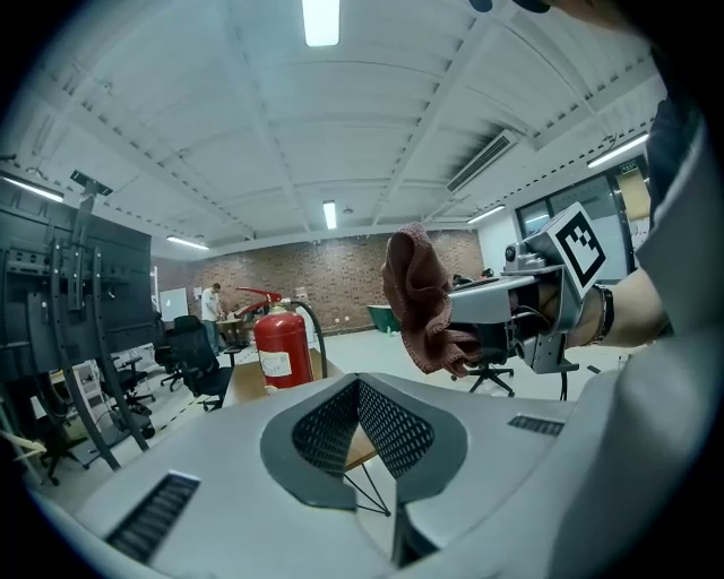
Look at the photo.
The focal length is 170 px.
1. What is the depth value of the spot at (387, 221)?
It's roughly 4.364 meters from the lens.
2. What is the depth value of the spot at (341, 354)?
It's roughly 2.881 meters from the lens.
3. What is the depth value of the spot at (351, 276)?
It's roughly 4.220 meters from the lens.
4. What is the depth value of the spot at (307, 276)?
It's roughly 4.114 meters from the lens.
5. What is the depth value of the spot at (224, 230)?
It's roughly 3.461 meters from the lens.
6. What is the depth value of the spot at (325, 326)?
It's roughly 4.058 meters from the lens.
